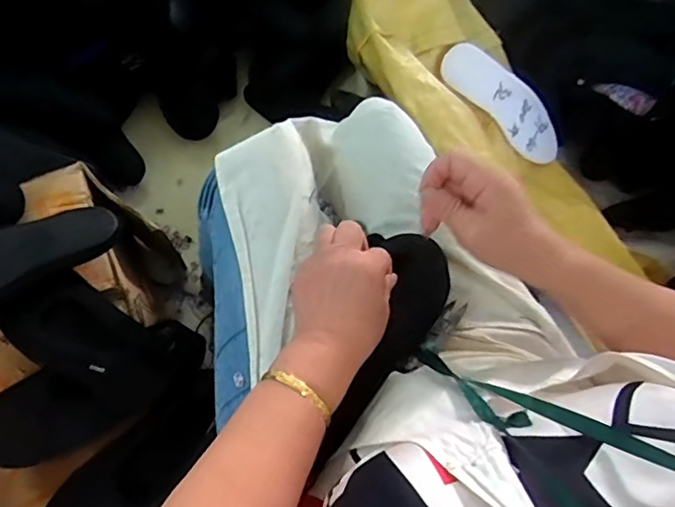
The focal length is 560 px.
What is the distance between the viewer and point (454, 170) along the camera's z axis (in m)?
0.454

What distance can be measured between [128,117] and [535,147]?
0.745 m

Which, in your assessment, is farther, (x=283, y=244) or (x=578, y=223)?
(x=578, y=223)

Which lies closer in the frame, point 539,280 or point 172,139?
point 539,280

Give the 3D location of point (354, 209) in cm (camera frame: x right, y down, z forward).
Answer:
(1.8, -4.8, 62.5)

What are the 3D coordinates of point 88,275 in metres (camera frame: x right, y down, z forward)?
(-0.317, 0.028, 0.698)

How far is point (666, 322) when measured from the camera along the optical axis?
1.410ft

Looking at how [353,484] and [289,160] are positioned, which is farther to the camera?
[289,160]

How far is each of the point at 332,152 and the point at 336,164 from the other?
0.017 metres

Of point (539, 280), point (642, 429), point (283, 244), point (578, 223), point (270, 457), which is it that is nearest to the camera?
point (642, 429)

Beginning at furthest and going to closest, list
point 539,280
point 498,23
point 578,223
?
point 498,23 > point 578,223 > point 539,280

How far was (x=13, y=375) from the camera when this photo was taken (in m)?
0.638

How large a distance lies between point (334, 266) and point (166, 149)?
0.709 metres

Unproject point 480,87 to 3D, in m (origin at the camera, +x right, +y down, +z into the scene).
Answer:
(0.249, -0.289, 0.998)

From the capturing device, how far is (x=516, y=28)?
107.0 centimetres

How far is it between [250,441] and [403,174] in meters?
0.341

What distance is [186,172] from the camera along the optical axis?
3.492 ft

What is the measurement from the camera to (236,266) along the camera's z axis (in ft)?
1.834

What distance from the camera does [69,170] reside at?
74.4 centimetres

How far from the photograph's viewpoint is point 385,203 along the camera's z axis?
60.8cm

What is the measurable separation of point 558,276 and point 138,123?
2.730 ft

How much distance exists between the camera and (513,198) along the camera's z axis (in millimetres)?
440

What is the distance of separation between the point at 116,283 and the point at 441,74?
0.647 meters
